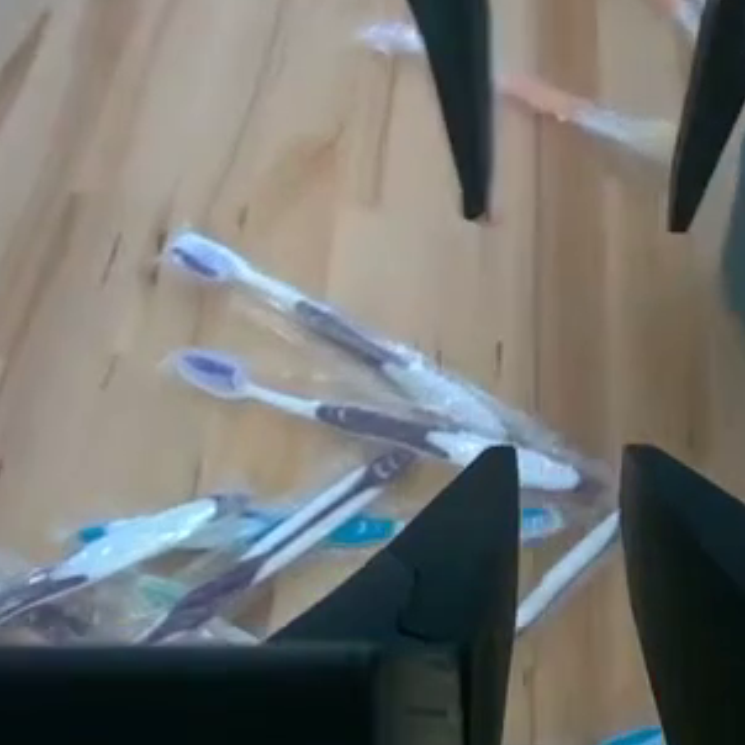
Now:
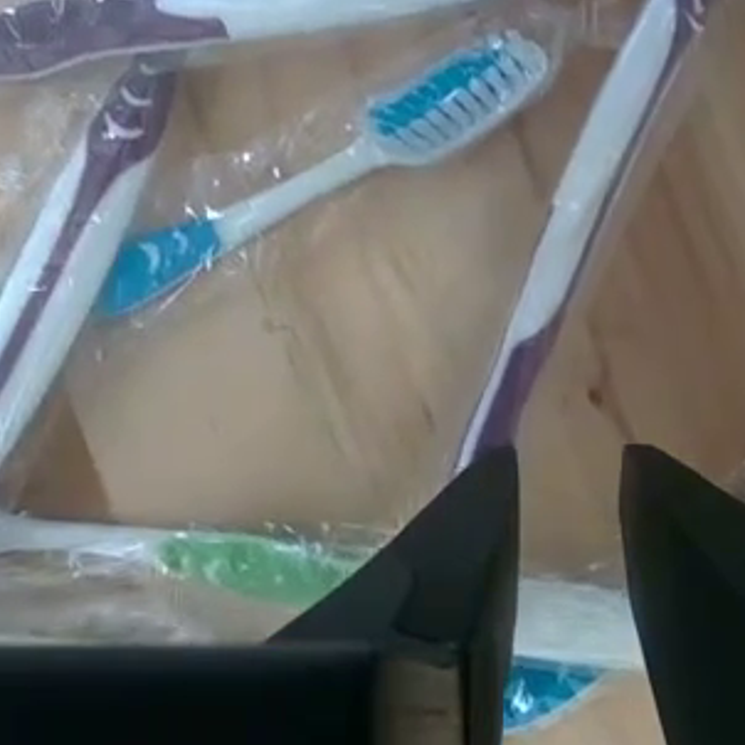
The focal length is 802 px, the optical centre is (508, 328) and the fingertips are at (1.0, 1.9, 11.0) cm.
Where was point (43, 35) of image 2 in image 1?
[368, 422]
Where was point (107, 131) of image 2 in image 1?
[375, 470]
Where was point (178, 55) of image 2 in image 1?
[421, 457]
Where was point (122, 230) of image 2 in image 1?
[359, 510]
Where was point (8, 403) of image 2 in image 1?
[276, 560]
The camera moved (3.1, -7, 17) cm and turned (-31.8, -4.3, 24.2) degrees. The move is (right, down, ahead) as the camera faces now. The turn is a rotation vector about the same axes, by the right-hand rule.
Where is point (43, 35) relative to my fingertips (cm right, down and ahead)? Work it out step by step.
Same point in image 1: (368, 422)
Lens distortion: small
With the camera's turn undone = (368, 422) rotated by (31.8, 4.3, -24.2) degrees = (376, 11)
Disparity in x = 376 - 43 = 333 px
Pixels from centre = 376 - 508 = -132 px
Depth = (focal length × move right - pixels from centre × move ahead) / disparity = (802 × 3.1 - (-132) × 17) / 333 = (2486.2 - (-2244)) / 333 = 4730.2 / 333 = 14.2 cm
Right of the camera ≈ -8.4 cm
Down from the camera ≈ -5.2 cm
From the fingertips = (right, down, depth) - fingertips = (-8.4, -5.2, 14.2) - (1.0, 1.9, 11.0) = (-9.4, -7.1, 3.2) cm
Would closing now pinch that exact spot? no
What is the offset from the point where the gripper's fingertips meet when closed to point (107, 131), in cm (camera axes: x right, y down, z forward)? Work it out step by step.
Same point in image 1: (375, 470)
Lens distortion: small
With the camera's turn undone = (375, 470) rotated by (31.8, 4.3, -24.2) degrees = (407, 55)
Disparity in x = 407 - 107 = 300 px
Pixels from centre = 407 - 508 = -101 px
Depth = (focal length × move right - pixels from centre × move ahead) / disparity = (802 × 3.1 - (-101) × 17) / 300 = (2486.2 - (-1717)) / 300 = 4203.2 / 300 = 14.0 cm
Right of the camera = (x - centre x) × depth / focal length = (107 - 508) × 14.0 / 802 = -7.0 cm
Down from the camera = (y - centre y) × depth / focal length = (131 - 328) × 14.0 / 802 = -3.4 cm
From the fingertips = (right, down, depth) - fingertips = (-7.0, -3.4, 14.0) - (1.0, 1.9, 11.0) = (-8.0, -5.3, 3.0) cm
Would closing now pinch that exact spot? no
